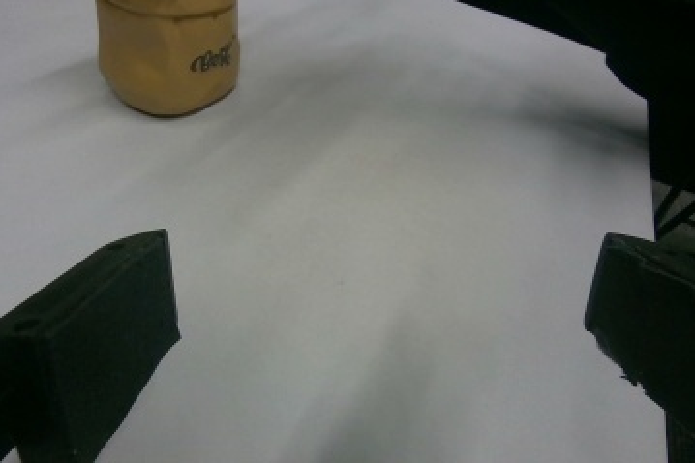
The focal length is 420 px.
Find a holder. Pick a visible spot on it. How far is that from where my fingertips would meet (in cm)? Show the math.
Where the fingertips would meet: at (376, 259), depth ≈ 11.4 cm
Holder: at (169, 51), depth ≈ 22.7 cm
Forward = object depth − fingertip depth = 22.7 − 11.4 = 11.3 cm
Right of the fingertips ≈ -10.2 cm
Down from the fingertips ≈ -10.5 cm
Distance = √(forward² + right² + down²) = √(11.3² + (-10.2)² + (-10.5)²) = 18.5 cm
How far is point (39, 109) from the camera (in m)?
0.24
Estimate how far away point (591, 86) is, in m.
0.40
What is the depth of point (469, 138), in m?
0.30
